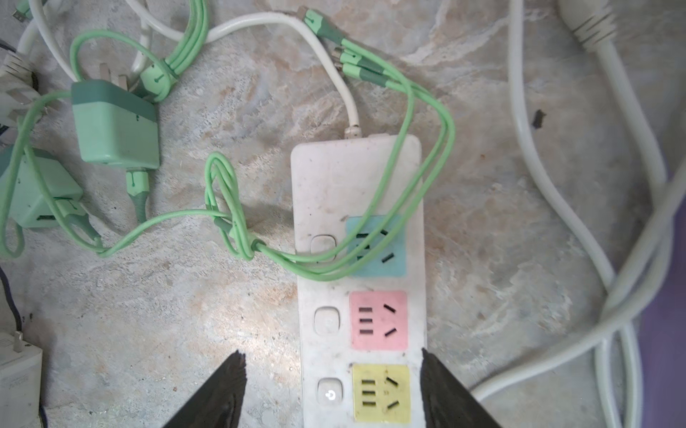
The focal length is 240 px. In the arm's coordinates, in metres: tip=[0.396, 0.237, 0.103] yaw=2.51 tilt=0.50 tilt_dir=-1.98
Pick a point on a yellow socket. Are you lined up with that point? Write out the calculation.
Yellow socket: at (381, 392)
Where the gripper would land: (338, 317)
Gap right in the picture: about 0.026 m
Gap up in the picture: about -0.043 m
Picture right, in the arm's axes = (cos(yaw), sin(yaw)) = (cos(2.51), sin(2.51)) = (-0.807, 0.590)
Picture up, in the arm's axes = (-sin(yaw), cos(yaw)) = (-0.590, -0.807)
Move = gap right * picture right + gap up * picture up = 0.026 * (-0.807, 0.590) + (-0.043) * (-0.590, -0.807) = (0.004, 0.050) m
Goal = tip + move = (0.396, 0.237) + (0.004, 0.050) = (0.400, 0.287) m
Length of the move = sqrt(0.004^2 + 0.050^2) = 0.050 m
Lined up (within 0.02 m)? 0.050 >= 0.02, so no
